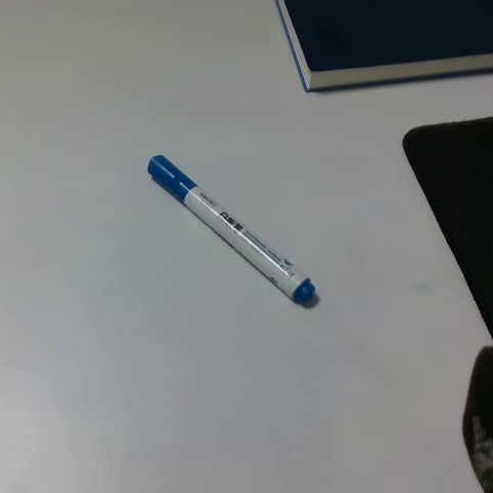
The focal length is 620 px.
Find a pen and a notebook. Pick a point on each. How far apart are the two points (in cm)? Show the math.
Pen: at (234, 229), depth ≈ 38.4 cm
Notebook: at (395, 36), depth ≈ 48.3 cm
Offset in the image plane ≈ 20.0 cm
Depth offset = 48.3 - 38.4 = 9.9 cm
Distance = √(offset in the image plane² + depth offset²) = √(20.0² + 9.9²) = 22.3 cm
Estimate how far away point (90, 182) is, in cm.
41.8
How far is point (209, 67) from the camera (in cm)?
47.8
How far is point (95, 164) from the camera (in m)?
0.43
